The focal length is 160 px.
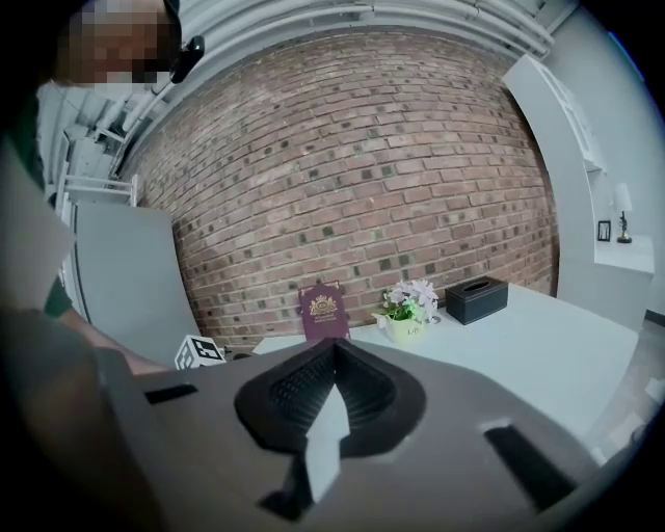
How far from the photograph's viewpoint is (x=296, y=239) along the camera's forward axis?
60.6 centimetres

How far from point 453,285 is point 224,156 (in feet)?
3.934

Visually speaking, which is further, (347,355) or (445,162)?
(445,162)

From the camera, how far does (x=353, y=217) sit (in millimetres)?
576

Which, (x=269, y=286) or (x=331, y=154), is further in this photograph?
(x=269, y=286)

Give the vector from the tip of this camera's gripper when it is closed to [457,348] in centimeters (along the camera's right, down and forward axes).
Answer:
(33.8, 18.7, 22.6)

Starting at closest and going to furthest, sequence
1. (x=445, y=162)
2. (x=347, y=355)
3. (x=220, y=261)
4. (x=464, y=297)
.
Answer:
(x=347, y=355)
(x=464, y=297)
(x=445, y=162)
(x=220, y=261)

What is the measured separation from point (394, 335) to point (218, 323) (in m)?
0.858

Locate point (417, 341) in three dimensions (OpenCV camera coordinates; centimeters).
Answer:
(25.2, 25.2, 42.7)

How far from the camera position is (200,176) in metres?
0.614

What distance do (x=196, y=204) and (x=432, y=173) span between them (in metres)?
1.113

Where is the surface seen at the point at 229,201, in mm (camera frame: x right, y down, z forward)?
(-488, -272, 614)

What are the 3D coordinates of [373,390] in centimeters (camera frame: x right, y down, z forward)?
(1.9, 6.5, 6.5)

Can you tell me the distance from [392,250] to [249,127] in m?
0.866

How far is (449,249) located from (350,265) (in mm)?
406

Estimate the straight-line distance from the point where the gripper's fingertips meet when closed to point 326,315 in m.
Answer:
0.451

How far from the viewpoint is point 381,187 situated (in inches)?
21.71

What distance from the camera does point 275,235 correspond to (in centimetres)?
61.2

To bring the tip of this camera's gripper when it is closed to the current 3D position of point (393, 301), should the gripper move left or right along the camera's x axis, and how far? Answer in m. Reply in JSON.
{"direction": "right", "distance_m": 0.180}

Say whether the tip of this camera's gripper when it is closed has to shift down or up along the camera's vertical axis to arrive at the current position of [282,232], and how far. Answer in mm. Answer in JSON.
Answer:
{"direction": "up", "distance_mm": 166}

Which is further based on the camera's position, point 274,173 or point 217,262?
point 217,262

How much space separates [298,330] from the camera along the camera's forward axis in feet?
2.141

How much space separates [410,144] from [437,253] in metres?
0.450

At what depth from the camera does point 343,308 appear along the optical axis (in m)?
0.535

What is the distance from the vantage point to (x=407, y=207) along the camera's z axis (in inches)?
21.67

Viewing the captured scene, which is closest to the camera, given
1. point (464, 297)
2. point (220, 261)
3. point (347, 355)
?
point (347, 355)

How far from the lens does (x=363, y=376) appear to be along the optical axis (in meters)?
0.073
